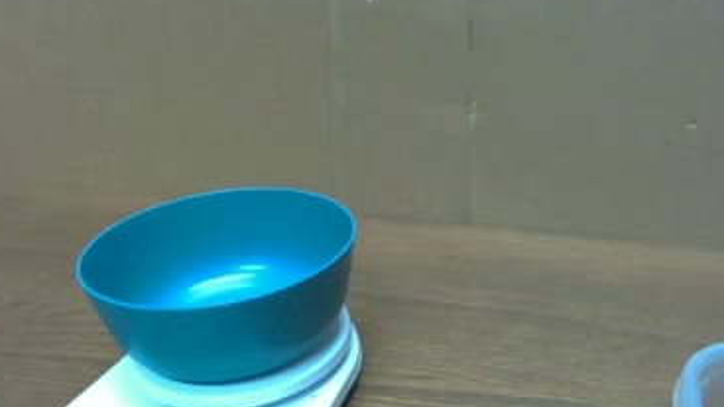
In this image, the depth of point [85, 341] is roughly 0.486 m.
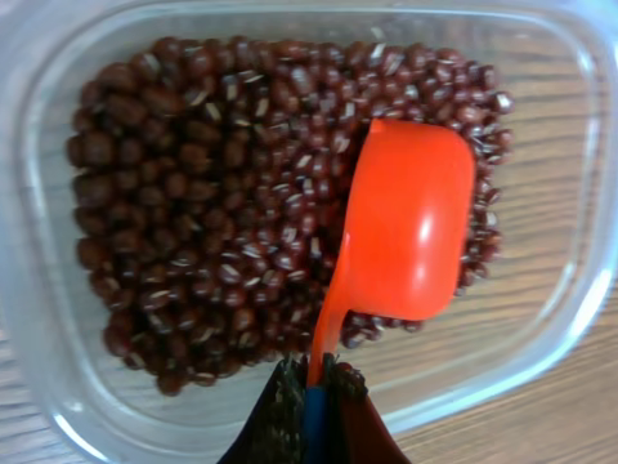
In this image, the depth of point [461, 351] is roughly 0.219 m.
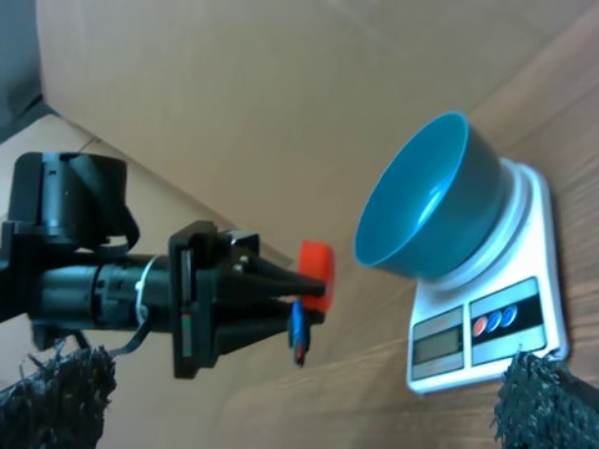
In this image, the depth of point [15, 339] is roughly 0.843 m.
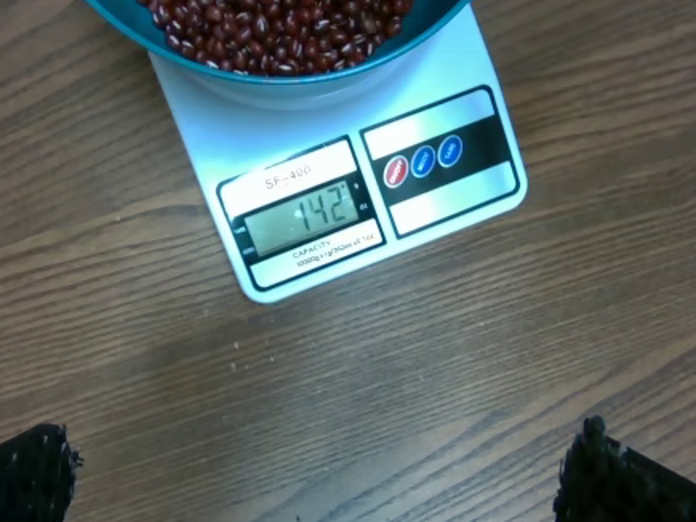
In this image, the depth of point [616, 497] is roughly 0.081 m.
